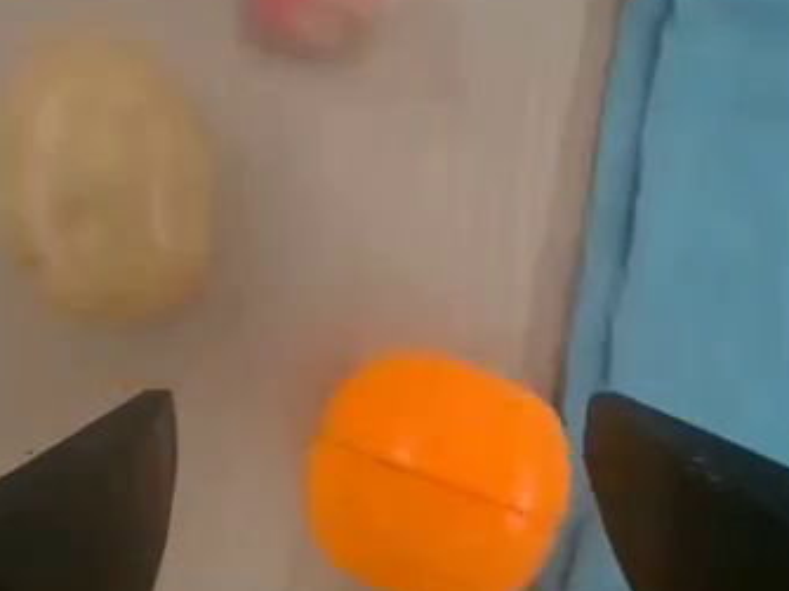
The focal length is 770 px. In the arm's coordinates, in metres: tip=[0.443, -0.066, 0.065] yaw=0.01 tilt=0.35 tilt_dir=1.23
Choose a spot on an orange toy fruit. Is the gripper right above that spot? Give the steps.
Orange toy fruit: pixel (441, 450)
Going straight down, the gripper lands at: (300, 375)
Gap right in the image ≈ 0.021 m
Gap up in the image ≈ -0.008 m
Image right, in the arm's axes = (cos(yaw), sin(yaw)) = (cos(0.01), sin(0.01)) = (1.000, 0.010)
Image up, in the arm's axes = (-sin(yaw), cos(yaw)) = (-0.010, 1.000)
Move = gap right * image right + gap up * image up = 0.021 * (1.000, 0.010) + (-0.008) * (-0.010, 1.000) = (0.021, -0.008) m
Goal = tip + move = (0.443, -0.066) + (0.021, -0.008) = (0.464, -0.074) m
Distance to move = sqrt(0.021^2 + (-0.008)^2) = 0.022 m
Lined up (within 0.02 m)? 0.022 >= 0.02, so no
